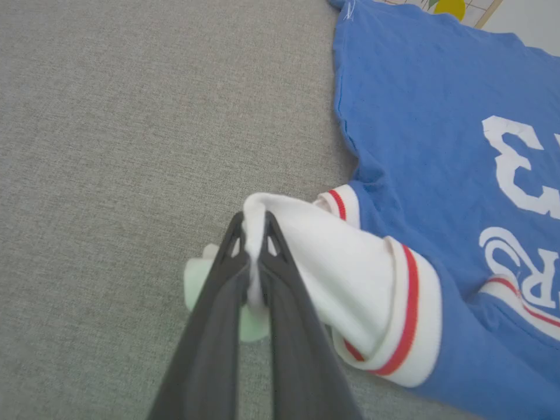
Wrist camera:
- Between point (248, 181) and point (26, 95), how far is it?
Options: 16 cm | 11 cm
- 16 cm
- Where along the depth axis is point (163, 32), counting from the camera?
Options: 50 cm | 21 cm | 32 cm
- 21 cm
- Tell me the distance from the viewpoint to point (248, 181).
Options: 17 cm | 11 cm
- 17 cm
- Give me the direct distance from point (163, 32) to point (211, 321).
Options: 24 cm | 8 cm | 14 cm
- 24 cm
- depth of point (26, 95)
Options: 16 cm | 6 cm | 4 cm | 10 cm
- 16 cm
